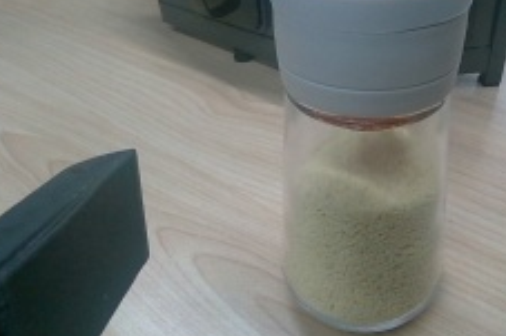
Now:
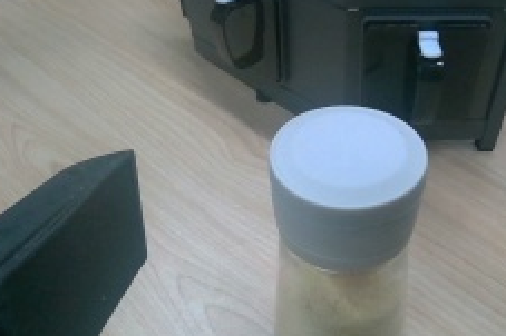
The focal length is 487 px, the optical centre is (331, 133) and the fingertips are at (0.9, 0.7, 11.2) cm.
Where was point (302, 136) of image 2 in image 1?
out of view
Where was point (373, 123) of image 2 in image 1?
out of view
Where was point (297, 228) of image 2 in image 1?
[312, 54]
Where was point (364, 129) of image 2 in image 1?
out of view
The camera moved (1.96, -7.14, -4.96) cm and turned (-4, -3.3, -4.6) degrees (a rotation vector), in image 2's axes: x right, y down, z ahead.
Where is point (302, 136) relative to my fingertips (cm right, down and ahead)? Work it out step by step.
Match in image 1: out of view, so can't triangulate
Estimated depth ≈ 20.7 cm
Right of the camera = (x - centre x) · depth / focal length = (302 - 331) · 20.7 / 487 = -1.2 cm
Down from the camera = (y - centre y) · depth / focal length = (136 - 133) · 20.7 / 487 = 0.1 cm
From the fingertips = (right, down, depth) - fingertips = (-1.2, 0.1, 20.7) - (0.9, 0.7, 11.2) = (-2.1, -0.6, 9.5) cm
Between the fingers? no
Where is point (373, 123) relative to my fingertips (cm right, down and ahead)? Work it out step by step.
Match in image 1: out of view, so can't triangulate
Estimated depth ≈ 21.3 cm
Right of the camera = (x - centre x) · depth / focal length = (373 - 331) · 21.3 / 487 = 1.8 cm
Down from the camera = (y - centre y) · depth / focal length = (123 - 133) · 21.3 / 487 = -0.4 cm
From the fingertips = (right, down, depth) - fingertips = (1.8, -0.4, 21.3) - (0.9, 0.7, 11.2) = (0.9, -1.1, 10.1) cm
Between the fingers? no
